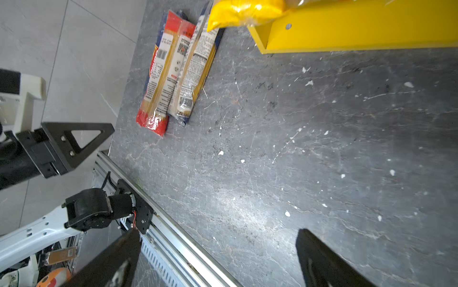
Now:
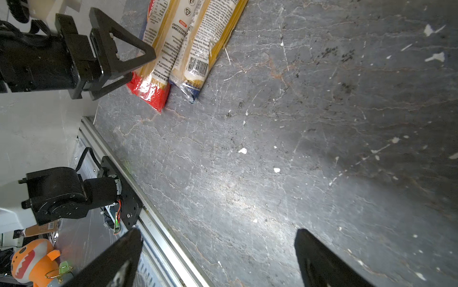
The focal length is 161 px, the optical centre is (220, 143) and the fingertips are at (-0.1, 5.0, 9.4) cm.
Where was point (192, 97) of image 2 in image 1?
[184, 122]
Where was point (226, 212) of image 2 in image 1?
[215, 198]
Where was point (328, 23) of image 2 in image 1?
[258, 69]
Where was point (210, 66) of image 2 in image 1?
[194, 101]
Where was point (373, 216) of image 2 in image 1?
[297, 176]
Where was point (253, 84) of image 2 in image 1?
[222, 109]
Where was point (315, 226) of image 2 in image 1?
[269, 191]
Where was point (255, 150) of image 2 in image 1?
[228, 151]
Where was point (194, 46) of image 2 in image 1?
[182, 90]
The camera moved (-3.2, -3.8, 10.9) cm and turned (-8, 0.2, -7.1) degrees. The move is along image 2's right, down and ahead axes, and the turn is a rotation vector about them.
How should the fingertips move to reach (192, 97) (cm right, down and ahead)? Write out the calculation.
In image 1: (184, 122)
Lens distortion: small
Without the rotation = (184, 122) rotated by (8, -0.2, 7.1) degrees = (187, 94)
Disparity in x = 187 - 192 = -5 px, too small to triangulate
Estimated depth ≈ 27.2 cm
Right of the camera ≈ -4.7 cm
Down from the camera ≈ -7.2 cm
From the fingertips = (right, down, depth) - fingertips = (-4.7, -7.2, 27.2) - (-0.1, 5.0, 9.4) = (-4.6, -12.2, 17.8) cm
Is that point where the fingertips would close? no
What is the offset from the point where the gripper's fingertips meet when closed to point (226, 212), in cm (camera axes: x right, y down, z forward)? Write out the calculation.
In image 1: (215, 198)
Lens distortion: small
Without the rotation = (215, 198) rotated by (8, -0.2, 7.1) degrees = (209, 173)
Disparity in y = 173 - 212 = -39 px
Pixels from centre = 173 - 143 = 30 px
Depth = (focal length · move down - pixels from centre · move ahead) / disparity = (161 · (-3.8) - 30 · 10.9) / (-39) = (-611.8 - 327) / (-39) = -938.8 / (-39) = 24.1 cm
Right of the camera ≈ 1.0 cm
Down from the camera ≈ 9.8 cm
From the fingertips = (right, down, depth) - fingertips = (1.0, 9.8, 24.1) - (-0.1, 5.0, 9.4) = (1.1, 4.8, 14.7) cm
Is that point where the fingertips would close? no
